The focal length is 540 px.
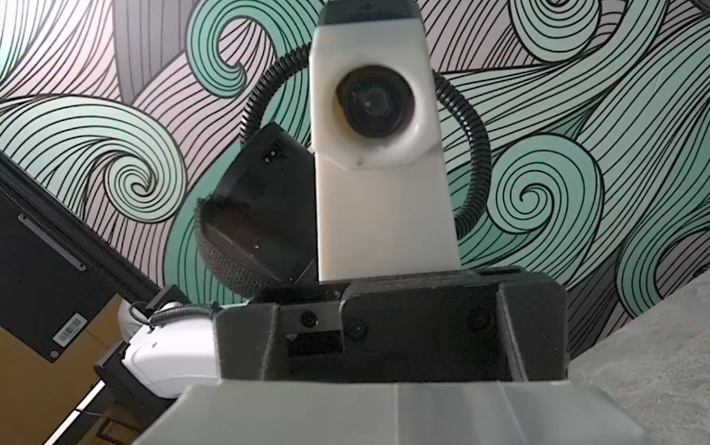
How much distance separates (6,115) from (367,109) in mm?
746

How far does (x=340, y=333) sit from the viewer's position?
0.599 feet

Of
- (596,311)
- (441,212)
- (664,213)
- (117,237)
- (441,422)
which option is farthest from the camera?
(117,237)

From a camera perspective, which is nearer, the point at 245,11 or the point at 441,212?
the point at 441,212

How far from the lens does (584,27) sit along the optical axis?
625 millimetres

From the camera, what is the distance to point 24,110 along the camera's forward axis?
754 millimetres

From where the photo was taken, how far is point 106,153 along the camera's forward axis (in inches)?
29.88

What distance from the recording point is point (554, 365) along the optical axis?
0.138 m

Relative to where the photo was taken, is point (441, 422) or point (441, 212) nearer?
point (441, 422)

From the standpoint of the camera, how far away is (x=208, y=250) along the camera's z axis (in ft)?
0.956

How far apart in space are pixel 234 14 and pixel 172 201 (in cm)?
24.4

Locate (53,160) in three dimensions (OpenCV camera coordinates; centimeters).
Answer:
(-39.6, -7.1, 77.4)

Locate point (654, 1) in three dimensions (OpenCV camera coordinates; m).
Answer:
(0.332, -0.223, 0.608)

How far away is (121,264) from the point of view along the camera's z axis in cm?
81.0

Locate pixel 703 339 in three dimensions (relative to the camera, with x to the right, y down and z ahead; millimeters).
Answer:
(378, 118, 547)

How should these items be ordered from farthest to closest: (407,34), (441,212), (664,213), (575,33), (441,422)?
(664,213)
(575,33)
(441,212)
(407,34)
(441,422)

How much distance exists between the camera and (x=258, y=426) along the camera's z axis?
0.079 meters

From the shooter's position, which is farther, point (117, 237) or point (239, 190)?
point (117, 237)

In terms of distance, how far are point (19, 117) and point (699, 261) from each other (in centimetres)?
90.2

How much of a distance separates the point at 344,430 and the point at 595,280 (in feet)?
2.343

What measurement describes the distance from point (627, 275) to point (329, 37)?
26.27 inches

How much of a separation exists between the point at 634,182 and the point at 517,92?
0.184 metres

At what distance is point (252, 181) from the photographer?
255 millimetres
